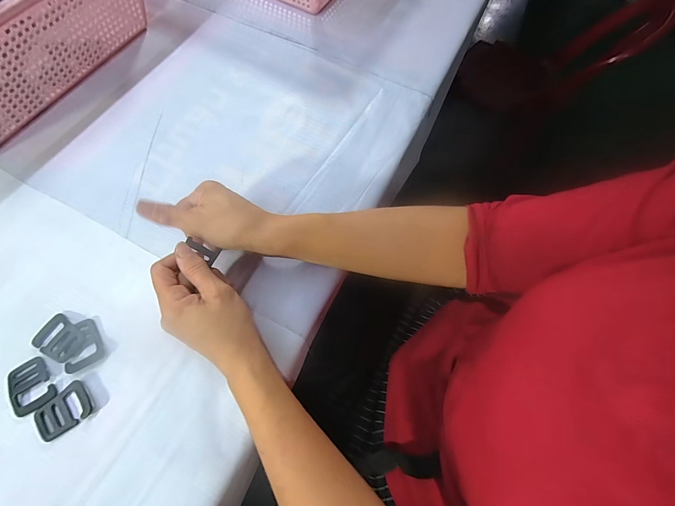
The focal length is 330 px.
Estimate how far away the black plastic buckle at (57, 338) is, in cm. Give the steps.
Edges: (43, 325), (79, 353)
True size ≈ 4.3 cm
Size in pixels = √((79 - 43)² + (353 - 325)²) = 46 px
Depth = focal length × true size / size in pixels = 330 × 4.3 / 46 = 30.8 cm
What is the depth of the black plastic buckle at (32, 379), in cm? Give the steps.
Edges: (21, 364), (38, 410)
True size ≈ 4.3 cm
Size in pixels = √((38 - 21)² + (410 - 364)²) = 49 px
Depth = focal length × true size / size in pixels = 330 × 4.3 / 49 = 29.0 cm
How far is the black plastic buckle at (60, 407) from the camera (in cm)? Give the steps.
Edges: (37, 431), (89, 394)
True size ≈ 5.5 cm
Size in pixels = √((89 - 37)² + (431 - 394)²) = 64 px
Depth = focal length × true size / size in pixels = 330 × 5.5 / 64 = 28.4 cm
